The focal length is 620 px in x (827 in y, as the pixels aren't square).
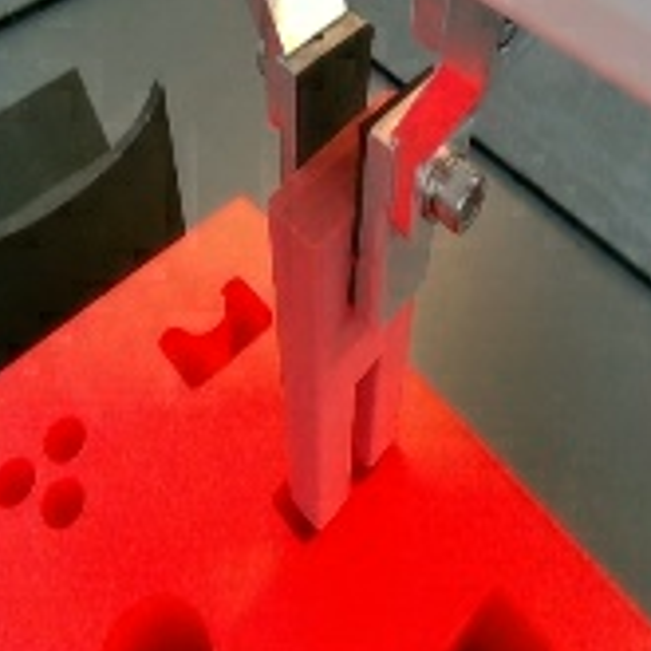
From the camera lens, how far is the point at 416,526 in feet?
0.669

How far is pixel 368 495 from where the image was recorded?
0.686ft

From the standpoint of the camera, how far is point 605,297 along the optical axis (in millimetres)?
325

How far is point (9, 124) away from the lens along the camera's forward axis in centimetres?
33.9

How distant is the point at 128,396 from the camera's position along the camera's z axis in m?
0.227

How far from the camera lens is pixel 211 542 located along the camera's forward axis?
0.199m

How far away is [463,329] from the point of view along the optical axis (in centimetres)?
31.3

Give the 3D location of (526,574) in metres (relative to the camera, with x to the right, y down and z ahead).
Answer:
(0.065, 0.060, 0.196)

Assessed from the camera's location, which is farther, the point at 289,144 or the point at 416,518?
the point at 416,518

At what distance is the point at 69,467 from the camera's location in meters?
0.212

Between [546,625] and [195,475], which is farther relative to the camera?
[195,475]

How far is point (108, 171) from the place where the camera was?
0.921 ft

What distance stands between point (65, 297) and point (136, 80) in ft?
0.548

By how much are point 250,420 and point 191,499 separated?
31 mm

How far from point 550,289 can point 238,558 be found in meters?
0.208

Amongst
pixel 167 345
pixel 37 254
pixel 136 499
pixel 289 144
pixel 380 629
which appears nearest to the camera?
pixel 289 144

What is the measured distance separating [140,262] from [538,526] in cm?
21.5

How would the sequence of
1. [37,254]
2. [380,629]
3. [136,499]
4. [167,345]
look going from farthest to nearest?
[37,254] > [167,345] > [136,499] > [380,629]

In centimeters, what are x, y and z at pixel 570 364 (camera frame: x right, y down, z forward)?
(11.9, 1.5, 30.2)

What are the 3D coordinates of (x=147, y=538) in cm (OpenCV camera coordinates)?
(-5.8, 5.3, 19.9)

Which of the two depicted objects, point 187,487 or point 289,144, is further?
point 187,487

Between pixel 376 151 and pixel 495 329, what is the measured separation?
0.220 meters

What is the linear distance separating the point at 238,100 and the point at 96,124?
91 mm
